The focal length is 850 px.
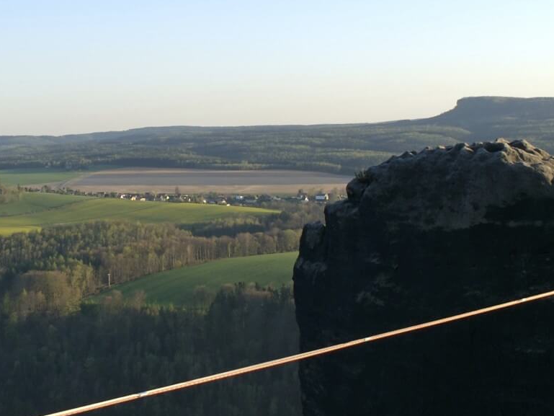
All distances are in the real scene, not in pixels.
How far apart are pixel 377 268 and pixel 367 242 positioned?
1.10 feet

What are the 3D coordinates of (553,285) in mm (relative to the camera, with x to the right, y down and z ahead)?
(2660, 771, 8995)

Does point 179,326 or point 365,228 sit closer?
point 365,228

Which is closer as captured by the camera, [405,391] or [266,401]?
[405,391]

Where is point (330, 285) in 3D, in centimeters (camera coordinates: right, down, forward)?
(61, 95, 1060)

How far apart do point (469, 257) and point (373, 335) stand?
1301 millimetres

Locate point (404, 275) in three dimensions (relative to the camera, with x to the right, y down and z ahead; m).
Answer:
(1.35, 0.75, 9.74)

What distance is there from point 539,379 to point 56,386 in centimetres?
6321

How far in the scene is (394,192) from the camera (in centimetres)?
982

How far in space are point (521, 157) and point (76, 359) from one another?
64.5 meters

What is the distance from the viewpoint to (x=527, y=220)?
9138mm

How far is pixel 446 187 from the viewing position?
9.46 m

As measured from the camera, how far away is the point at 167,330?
227 ft

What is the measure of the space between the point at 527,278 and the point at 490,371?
101cm

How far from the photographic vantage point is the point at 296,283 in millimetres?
11494

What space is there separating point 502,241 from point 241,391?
5538 cm

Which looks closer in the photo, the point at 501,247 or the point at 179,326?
the point at 501,247

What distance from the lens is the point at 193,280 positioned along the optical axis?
7668 centimetres

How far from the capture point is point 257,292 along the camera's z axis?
6778 cm

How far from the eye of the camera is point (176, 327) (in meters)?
68.8

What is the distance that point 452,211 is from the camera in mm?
9408
